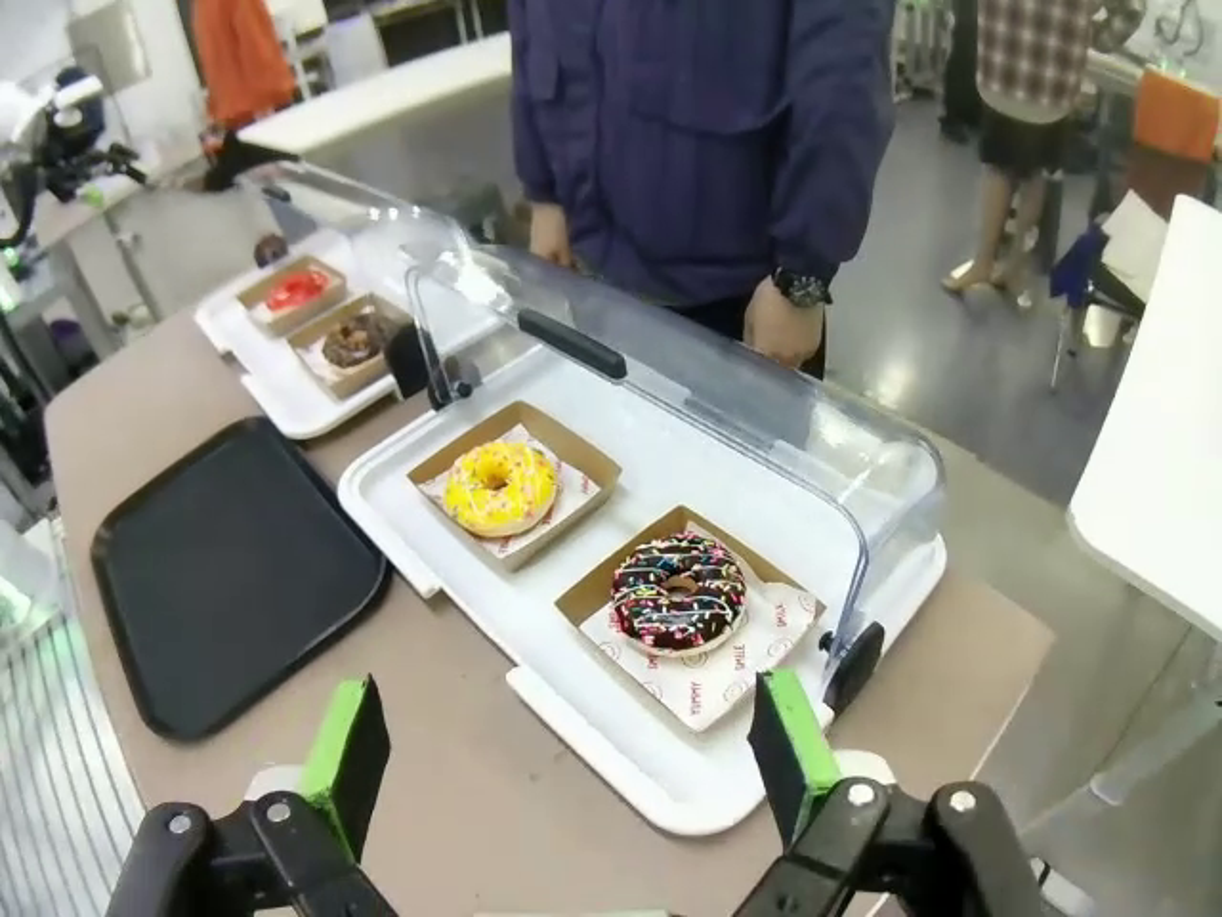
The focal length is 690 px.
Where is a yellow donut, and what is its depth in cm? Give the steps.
Pixel: (503, 486)
Edges: (463, 525), (537, 451)
Size in pixels = sqrt((537 - 463)^2 + (525 - 451)^2) = 105 px
Physical size: about 8.9 cm
Depth = focal length * physical size / size in pixels = 690 * 8.9 / 105 = 58.5 cm
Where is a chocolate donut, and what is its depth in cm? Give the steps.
Pixel: (680, 587)
Edges: (613, 594), (745, 594)
Size in pixels = 745 - 613 = 132 px
Physical size: about 9.1 cm
Depth = focal length * physical size / size in pixels = 690 * 9.1 / 132 = 47.6 cm
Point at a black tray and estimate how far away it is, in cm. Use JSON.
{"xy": [231, 564], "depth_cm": 57.3}
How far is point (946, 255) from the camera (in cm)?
257.4
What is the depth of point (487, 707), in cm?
46.1
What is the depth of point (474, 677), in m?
0.480
